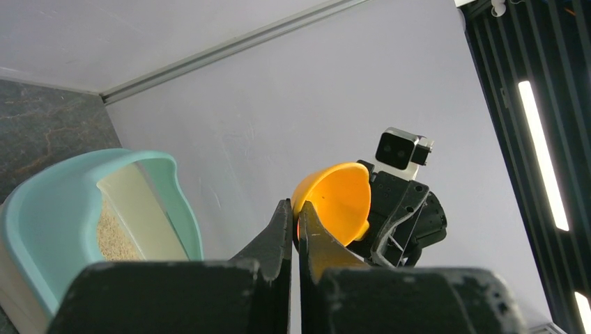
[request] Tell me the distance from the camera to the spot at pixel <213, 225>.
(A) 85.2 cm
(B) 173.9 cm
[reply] (A) 85.2 cm
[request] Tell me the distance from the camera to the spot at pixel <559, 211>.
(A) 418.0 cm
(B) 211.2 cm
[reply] (B) 211.2 cm
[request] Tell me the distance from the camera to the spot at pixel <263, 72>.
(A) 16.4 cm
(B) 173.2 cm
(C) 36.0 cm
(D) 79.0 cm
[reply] (D) 79.0 cm
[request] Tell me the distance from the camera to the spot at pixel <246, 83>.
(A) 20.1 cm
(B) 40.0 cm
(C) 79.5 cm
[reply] (C) 79.5 cm
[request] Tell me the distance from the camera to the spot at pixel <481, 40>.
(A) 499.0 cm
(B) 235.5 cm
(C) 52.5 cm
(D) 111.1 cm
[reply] (B) 235.5 cm
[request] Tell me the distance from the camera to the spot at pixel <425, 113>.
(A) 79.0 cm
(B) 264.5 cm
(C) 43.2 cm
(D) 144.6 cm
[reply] (A) 79.0 cm
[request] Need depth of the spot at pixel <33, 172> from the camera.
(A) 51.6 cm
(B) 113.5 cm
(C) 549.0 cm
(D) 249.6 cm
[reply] (A) 51.6 cm
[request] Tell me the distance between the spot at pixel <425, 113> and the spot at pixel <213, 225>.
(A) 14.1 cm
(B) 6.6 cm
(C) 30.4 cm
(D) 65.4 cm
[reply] (D) 65.4 cm
